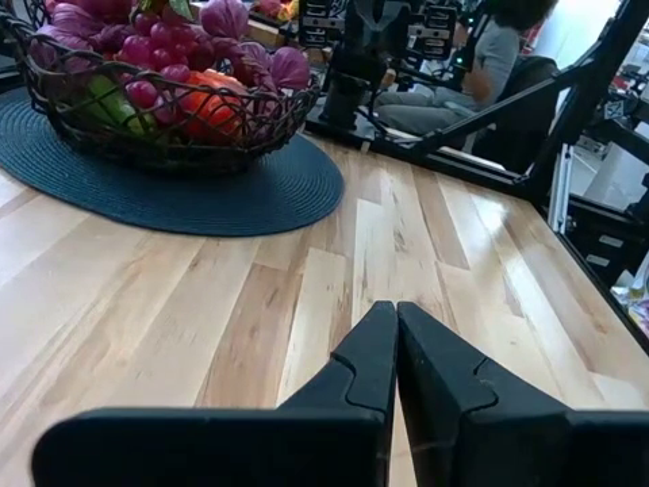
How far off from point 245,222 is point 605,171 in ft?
11.287

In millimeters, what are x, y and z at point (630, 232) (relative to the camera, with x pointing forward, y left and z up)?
(758, -566, 21)

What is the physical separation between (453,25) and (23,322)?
50.3 centimetres

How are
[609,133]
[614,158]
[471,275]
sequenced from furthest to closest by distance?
[614,158]
[609,133]
[471,275]

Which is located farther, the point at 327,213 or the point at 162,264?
the point at 327,213

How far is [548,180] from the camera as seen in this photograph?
72.2cm

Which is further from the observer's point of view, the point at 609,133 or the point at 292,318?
the point at 609,133

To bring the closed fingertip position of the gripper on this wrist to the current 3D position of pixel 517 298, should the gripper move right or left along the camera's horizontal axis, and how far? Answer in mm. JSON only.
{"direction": "right", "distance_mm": 184}

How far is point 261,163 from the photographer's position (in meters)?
0.543

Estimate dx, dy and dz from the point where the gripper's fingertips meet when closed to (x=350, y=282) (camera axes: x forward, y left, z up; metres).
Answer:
(0.277, -0.004, -0.014)

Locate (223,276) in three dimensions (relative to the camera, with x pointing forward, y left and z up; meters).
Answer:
(0.344, 0.076, -0.026)

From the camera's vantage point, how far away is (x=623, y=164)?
2899 millimetres

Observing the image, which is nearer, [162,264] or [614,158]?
[162,264]

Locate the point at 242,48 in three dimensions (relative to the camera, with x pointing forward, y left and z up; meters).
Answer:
(0.493, 0.089, 0.216)

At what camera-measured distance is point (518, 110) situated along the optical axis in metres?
0.682

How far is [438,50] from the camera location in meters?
0.511

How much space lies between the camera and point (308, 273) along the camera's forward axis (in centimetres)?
37.8

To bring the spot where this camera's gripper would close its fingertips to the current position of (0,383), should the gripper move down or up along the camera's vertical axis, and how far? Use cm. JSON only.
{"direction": "down", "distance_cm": 4.9}

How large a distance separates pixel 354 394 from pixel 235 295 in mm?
277

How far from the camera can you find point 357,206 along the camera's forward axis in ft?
1.711

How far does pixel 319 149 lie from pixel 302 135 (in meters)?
0.052

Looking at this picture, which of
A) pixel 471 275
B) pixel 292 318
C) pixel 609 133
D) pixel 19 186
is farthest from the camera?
pixel 609 133

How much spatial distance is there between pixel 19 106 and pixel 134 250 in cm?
27.4

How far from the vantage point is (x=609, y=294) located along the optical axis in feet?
1.696

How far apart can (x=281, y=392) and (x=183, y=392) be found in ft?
0.184

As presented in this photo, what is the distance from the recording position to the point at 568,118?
26.48 inches

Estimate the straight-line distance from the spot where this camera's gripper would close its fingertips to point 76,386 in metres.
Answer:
0.202
